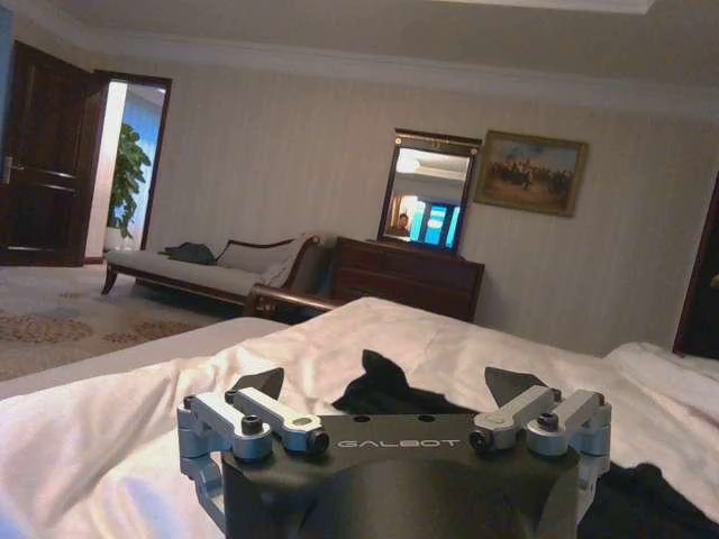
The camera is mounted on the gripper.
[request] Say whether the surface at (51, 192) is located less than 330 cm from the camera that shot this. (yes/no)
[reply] No
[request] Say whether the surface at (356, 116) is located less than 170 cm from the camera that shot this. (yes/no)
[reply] No
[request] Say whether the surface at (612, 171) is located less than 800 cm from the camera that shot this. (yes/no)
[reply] Yes
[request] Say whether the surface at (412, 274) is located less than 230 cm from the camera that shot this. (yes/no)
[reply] No
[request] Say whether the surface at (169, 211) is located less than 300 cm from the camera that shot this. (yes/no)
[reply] No
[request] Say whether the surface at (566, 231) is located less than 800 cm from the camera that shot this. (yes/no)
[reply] Yes
